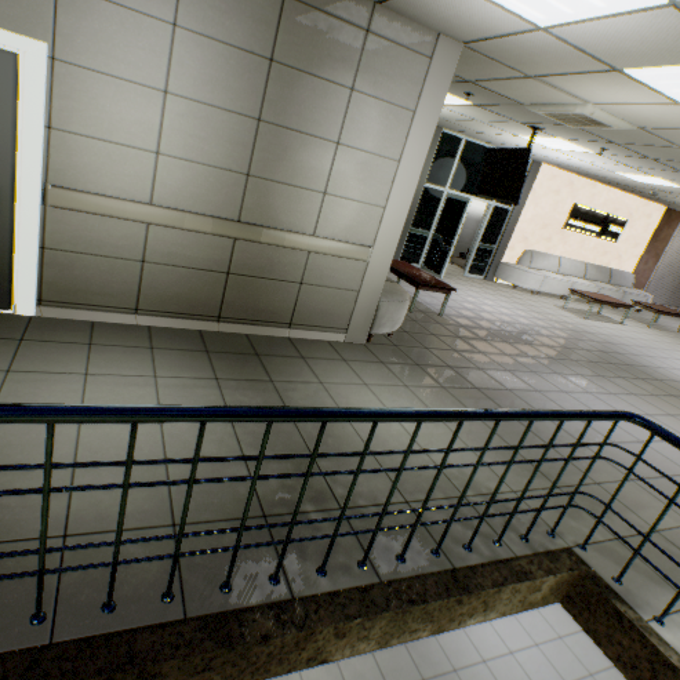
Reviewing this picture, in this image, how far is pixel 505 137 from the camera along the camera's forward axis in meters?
9.18

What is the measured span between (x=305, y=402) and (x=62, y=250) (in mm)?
2497

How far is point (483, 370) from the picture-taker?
5.82m

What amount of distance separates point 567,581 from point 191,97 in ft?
14.7

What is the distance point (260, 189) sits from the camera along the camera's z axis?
4132mm

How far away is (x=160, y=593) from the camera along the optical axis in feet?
6.36

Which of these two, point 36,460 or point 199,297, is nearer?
point 36,460

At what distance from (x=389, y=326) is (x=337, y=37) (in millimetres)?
3124

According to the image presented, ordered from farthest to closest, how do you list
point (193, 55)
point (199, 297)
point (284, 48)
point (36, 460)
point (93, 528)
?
point (199, 297)
point (284, 48)
point (193, 55)
point (36, 460)
point (93, 528)

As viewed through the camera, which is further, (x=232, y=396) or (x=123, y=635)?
(x=232, y=396)

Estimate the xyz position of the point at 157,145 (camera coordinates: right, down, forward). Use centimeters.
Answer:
(-157, -167, 360)

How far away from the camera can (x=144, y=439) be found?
2.78 metres

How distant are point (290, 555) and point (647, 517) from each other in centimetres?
302

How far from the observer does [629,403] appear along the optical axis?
6256 mm

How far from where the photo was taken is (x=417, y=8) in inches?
146

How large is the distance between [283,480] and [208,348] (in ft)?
5.95

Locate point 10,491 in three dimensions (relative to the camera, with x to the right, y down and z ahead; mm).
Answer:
(-1102, 505, 1410)

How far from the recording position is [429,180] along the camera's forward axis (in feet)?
35.1

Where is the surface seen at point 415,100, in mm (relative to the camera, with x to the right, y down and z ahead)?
(745, -2410, 4393)

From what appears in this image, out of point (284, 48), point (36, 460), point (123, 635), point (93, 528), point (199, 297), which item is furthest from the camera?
point (199, 297)

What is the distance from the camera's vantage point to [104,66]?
3.20m

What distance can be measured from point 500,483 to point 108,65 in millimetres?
4037

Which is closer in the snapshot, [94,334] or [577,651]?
[94,334]
